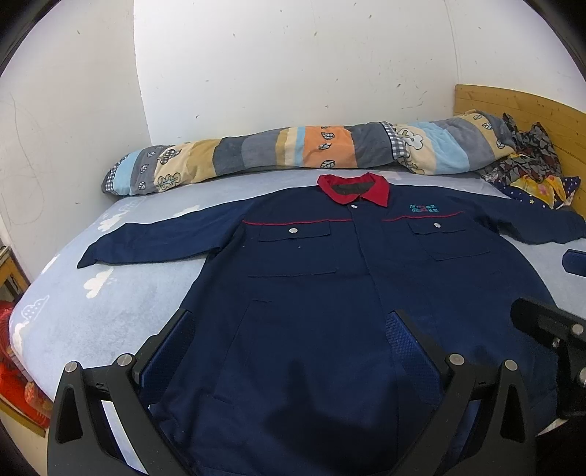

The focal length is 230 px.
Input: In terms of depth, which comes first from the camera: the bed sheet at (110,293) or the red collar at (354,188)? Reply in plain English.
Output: The bed sheet is the nearer one.
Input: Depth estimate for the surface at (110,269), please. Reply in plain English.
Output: It's 383 mm away.
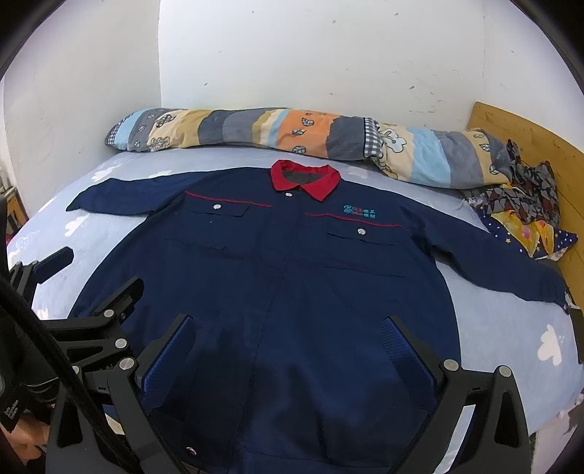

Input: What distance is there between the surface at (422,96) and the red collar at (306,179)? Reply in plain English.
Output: Approximately 993 mm.
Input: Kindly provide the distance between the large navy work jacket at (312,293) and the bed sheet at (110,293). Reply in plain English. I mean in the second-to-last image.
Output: Straight line: 369 mm.
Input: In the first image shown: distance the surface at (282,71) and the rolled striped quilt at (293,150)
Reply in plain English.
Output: Approximately 669 mm.
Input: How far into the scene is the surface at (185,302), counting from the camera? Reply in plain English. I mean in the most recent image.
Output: It's 267 mm away.
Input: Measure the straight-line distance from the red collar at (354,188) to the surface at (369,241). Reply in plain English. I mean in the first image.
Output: approx 225 mm
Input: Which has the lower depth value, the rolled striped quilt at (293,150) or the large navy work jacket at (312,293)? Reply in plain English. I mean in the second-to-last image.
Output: The large navy work jacket is closest.
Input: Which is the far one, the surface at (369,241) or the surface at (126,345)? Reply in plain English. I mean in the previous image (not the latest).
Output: It would be the surface at (369,241).
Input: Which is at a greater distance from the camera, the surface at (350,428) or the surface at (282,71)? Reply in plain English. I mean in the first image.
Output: The surface at (282,71).
